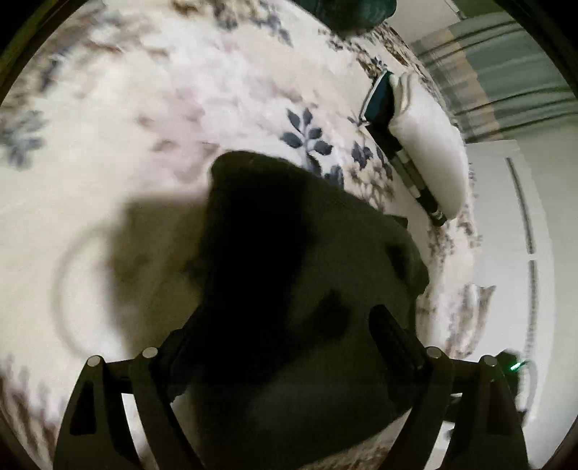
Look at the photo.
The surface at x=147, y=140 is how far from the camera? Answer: 12.4 centimeters.
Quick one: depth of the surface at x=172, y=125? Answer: 13.5 centimeters.
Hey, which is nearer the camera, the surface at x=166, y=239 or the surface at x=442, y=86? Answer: The surface at x=166, y=239.
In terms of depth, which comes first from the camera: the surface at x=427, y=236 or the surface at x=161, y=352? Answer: The surface at x=161, y=352.
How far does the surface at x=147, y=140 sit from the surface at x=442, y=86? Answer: 172.5 centimeters.
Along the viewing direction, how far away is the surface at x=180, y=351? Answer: 6.9 centimeters.
